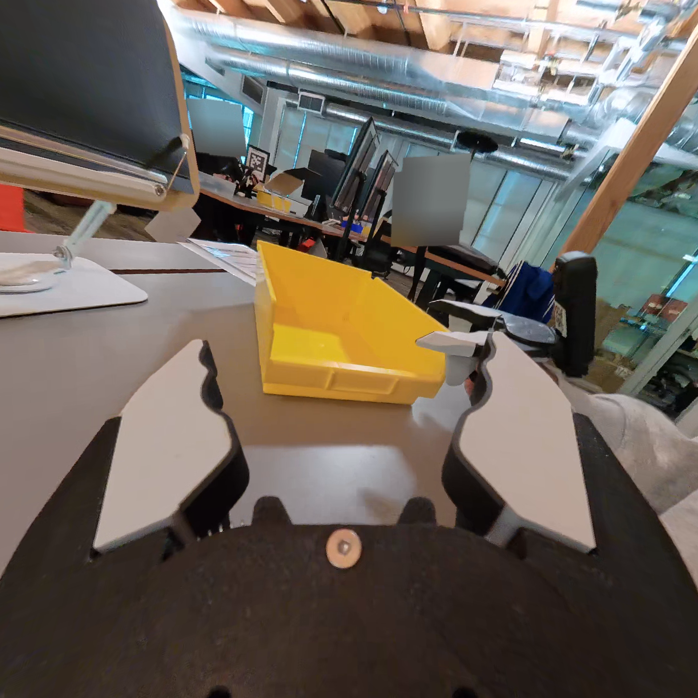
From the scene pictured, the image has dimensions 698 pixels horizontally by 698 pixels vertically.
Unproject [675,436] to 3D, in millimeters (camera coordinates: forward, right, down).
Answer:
(306, 341, 92)

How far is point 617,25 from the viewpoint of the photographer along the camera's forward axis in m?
2.74

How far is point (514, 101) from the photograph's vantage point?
3.77 metres

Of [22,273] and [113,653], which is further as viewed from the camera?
[22,273]

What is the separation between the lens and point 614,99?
2841mm

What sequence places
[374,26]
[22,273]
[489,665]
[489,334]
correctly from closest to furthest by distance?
[489,665], [489,334], [22,273], [374,26]

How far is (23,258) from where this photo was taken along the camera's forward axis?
1.222ft

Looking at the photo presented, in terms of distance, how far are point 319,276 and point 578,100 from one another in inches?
183.43

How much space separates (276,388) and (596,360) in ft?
16.47

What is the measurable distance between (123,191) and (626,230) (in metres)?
6.49

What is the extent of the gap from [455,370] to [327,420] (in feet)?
0.47

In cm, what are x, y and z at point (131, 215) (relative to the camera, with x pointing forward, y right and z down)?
(377.6, -280.5, -171.8)

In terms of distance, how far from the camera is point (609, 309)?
383.1 centimetres

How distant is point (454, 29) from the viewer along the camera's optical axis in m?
3.80

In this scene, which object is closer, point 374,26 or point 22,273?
point 22,273

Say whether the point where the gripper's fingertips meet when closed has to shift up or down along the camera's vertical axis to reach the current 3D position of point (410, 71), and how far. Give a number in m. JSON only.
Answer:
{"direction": "up", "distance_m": 3.804}

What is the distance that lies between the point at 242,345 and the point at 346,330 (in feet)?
0.65

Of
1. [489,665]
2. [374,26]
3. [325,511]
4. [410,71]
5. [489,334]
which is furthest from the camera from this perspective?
[374,26]

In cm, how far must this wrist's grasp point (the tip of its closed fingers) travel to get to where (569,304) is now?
25.6

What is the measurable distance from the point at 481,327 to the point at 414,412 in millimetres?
138

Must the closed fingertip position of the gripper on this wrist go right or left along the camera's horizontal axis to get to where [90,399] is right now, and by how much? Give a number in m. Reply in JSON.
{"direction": "left", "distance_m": 0.195}

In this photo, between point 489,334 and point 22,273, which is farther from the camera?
point 22,273

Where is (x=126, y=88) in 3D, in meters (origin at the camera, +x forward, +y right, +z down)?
(0.300, -0.228, -0.267)

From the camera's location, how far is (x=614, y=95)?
283.1 centimetres

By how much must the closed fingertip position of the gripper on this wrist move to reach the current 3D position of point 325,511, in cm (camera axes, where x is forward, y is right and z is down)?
(6.0, -1.5, 12.3)

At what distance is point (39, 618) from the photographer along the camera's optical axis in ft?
0.15

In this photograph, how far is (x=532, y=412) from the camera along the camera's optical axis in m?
0.08
